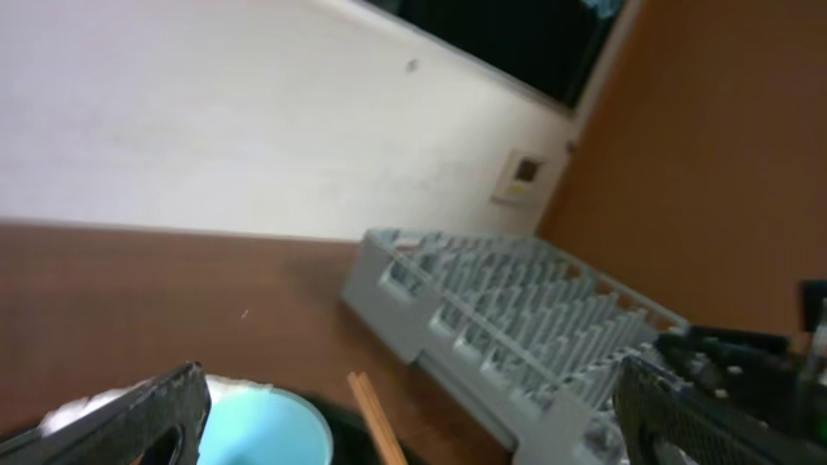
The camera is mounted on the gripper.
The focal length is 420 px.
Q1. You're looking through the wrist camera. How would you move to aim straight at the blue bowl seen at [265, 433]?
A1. 9.6 centimetres left, 16.4 centimetres down

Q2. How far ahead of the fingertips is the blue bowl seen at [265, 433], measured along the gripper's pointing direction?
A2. Around 11.6 centimetres

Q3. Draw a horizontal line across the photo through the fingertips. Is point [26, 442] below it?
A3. Yes

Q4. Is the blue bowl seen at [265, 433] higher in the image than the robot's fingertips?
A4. No

